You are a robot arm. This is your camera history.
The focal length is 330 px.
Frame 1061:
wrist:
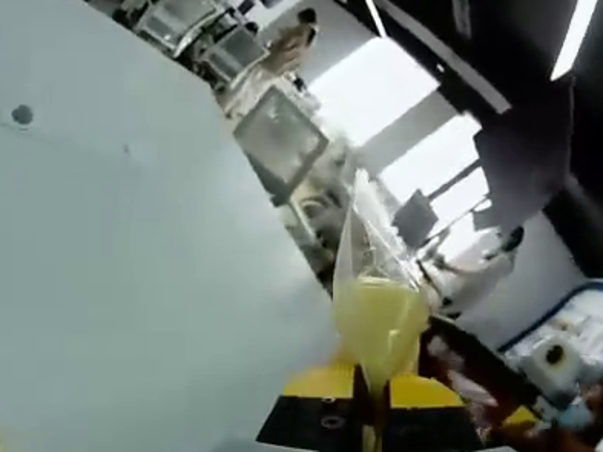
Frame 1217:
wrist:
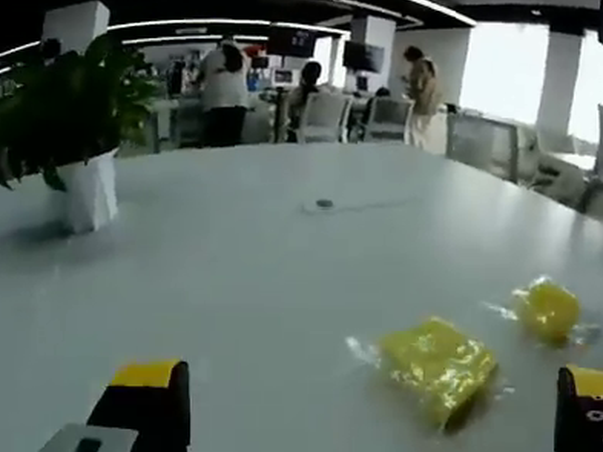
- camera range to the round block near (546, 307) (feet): 1
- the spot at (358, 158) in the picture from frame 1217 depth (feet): 3
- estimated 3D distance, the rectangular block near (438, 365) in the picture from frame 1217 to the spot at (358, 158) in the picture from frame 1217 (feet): 3
